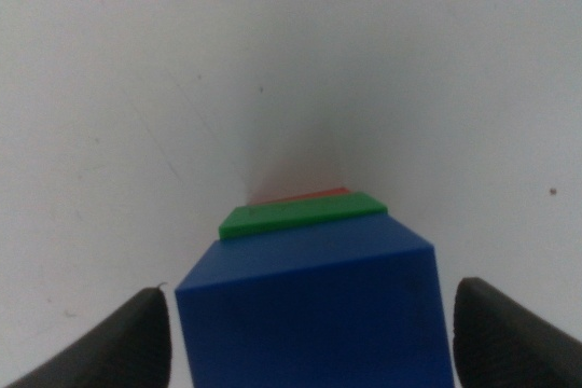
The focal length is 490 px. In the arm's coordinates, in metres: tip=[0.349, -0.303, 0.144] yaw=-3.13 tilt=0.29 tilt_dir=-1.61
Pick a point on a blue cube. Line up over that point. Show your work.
Blue cube: pixel (313, 313)
Where the gripper would land: (317, 313)
Offset right in the picture ≈ -0.001 m
Offset up in the picture ≈ 0.001 m
Picture right, in the arm's axes = (cos(yaw), sin(yaw)) = (cos(-3.13), sin(-3.13)) = (-1.000, -0.012)
Picture up, in the arm's axes = (-sin(yaw), cos(yaw)) = (0.012, -1.000)
Move = offset right × picture right + offset up × picture up = -0.001 × (-1.000, -0.012) + 0.001 × (0.012, -1.000) = (0.001, -0.001) m
Target = tip + move = (0.349, -0.303) + (0.001, -0.001) = (0.350, -0.304) m
Distance to move = √(0.001² + (-0.001)²) = 0.001 m
Lined up to begin with (within 0.02 m)? 0.001 < 0.02, so yes
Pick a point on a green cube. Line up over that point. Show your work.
Green cube: pixel (302, 216)
Where the gripper would land: (317, 313)
Offset right in the picture ≈ -0.002 m
Offset up in the picture ≈ 0.015 m
Picture right, in the arm's axes = (cos(yaw), sin(yaw)) = (cos(-3.13), sin(-3.13)) = (-1.000, -0.012)
Picture up, in the arm's axes = (-sin(yaw), cos(yaw)) = (0.012, -1.000)
Move = offset right × picture right + offset up × picture up = -0.002 × (-1.000, -0.012) + 0.015 × (0.012, -1.000) = (0.002, -0.015) m
Target = tip + move = (0.349, -0.303) + (0.002, -0.015) = (0.351, -0.318) m
Distance to move = √(0.002² + (-0.015)²) = 0.015 m
Lined up to begin with (within 0.02 m)? 0.015 < 0.02, so yes
